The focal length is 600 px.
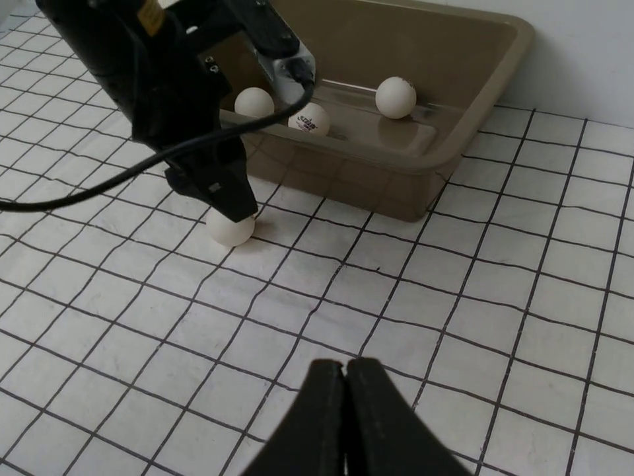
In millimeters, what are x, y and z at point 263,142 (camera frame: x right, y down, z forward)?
(-46, -82, 515)

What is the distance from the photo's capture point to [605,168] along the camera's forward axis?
53.1cm

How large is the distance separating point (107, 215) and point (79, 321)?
126 mm

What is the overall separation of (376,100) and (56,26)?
1.164ft

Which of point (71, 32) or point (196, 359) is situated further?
point (196, 359)

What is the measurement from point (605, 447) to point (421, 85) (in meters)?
0.394

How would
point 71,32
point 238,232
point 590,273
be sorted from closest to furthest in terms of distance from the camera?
point 71,32
point 590,273
point 238,232

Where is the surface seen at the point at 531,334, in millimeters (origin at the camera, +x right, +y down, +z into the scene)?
(152, 68, 422)

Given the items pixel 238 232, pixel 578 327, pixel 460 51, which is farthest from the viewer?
pixel 460 51

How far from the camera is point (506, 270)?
465 millimetres

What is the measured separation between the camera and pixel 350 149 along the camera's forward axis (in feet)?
1.494

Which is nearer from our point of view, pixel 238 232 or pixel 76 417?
pixel 76 417

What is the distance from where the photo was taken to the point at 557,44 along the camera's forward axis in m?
0.550

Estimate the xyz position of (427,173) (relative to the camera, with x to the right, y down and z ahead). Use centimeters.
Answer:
(8.0, -4.7, 43.3)

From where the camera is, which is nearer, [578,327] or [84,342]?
[578,327]

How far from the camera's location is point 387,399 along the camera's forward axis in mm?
96

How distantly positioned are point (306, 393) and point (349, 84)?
1.990 feet

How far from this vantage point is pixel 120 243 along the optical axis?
54.6 centimetres

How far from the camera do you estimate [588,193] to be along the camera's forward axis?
0.513m

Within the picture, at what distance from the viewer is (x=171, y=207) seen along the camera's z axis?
57.1cm

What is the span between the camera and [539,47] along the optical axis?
55.9cm

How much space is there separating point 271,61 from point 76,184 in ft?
1.088

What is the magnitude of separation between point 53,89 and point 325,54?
0.361 m
